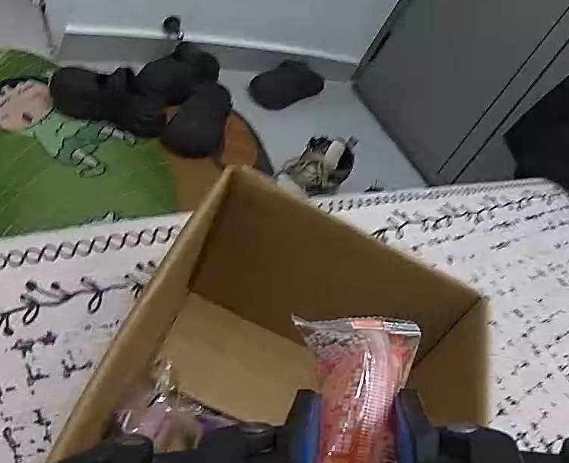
Measure the straight-line distance from the spot at pixel (235, 97) to the spot at pixel (144, 316). I need it in centimeters. Answer in JSON.
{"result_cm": 125.9}

Of the spot at pixel (203, 32) and the spot at pixel (433, 337), which sits deeper in the scene? Answer in JSON.
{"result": "spot at pixel (203, 32)"}

For this image, determine the depth of the spot at pixel (235, 97). I need it in centimeters. Answer in JSON.
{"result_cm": 141.5}

In three-dimensional space, how far apart are the spot at pixel (433, 337) and the spot at pixel (11, 63), in centimeters? Answer in JSON.
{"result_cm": 115.8}

what depth is the spot at pixel (0, 57) at
I need it in centimeters. Answer in JSON.
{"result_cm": 112.2}

Give me the range from the camera to the spot at pixel (144, 316). I need it in centimeters. Answer in JSON.
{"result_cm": 21.4}

Need depth of the spot at pixel (360, 276) from the camera. I need it in centimeters. Answer in JSON.
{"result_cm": 29.9}

How far into the scene is the spot at pixel (11, 63), counting from the camera, in centimeters? Answer in JSON.
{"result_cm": 112.1}

